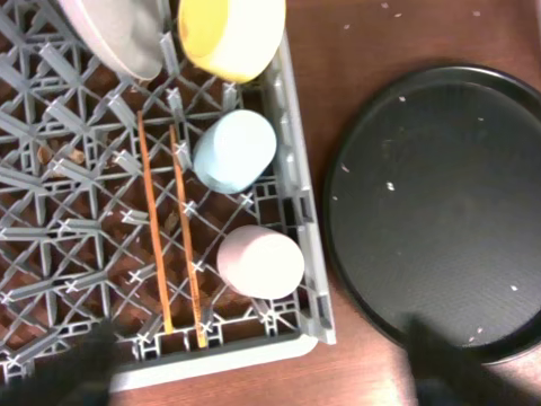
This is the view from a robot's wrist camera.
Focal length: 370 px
Input: The point at [195, 347] is further than the point at [429, 337] by how much? Answer in a sentence.
Output: The depth gap between the point at [429, 337] and the farther point at [195, 347] is 31 centimeters.
Input: From where this photo was taken, how far away is the point at [89, 231]? Answer in a sentence.
Output: The distance between the lens and the point at [89, 231] is 37 centimeters.
Input: Tell me how far it is between the point at [471, 293] and the point at [127, 285]. Answer in a sentence.
Output: The Euclidean distance from the point at [471, 293] to the point at [127, 285] measures 41 centimeters.
Input: Can you tell how far the point at [143, 91] is from the camera? Answer in a sentence.
Output: The depth of the point at [143, 91] is 40 centimeters.
Input: Of the two, the point at [16, 327] and the point at [471, 293], which one is farther back? Answer in a sentence.
Output: Between the point at [16, 327] and the point at [471, 293], the object deeper in the scene is the point at [471, 293].
Input: How far does the camera sit from the point at [127, 285]? Answer in a sentence.
Output: From the viewpoint of this photo, the point at [127, 285] is 39 centimeters away.
Input: What distance is there between the point at [143, 91] and the point at [195, 347]? Answer in a sentence.
Output: The Euclidean distance from the point at [143, 91] to the point at [195, 347] measures 28 centimeters.
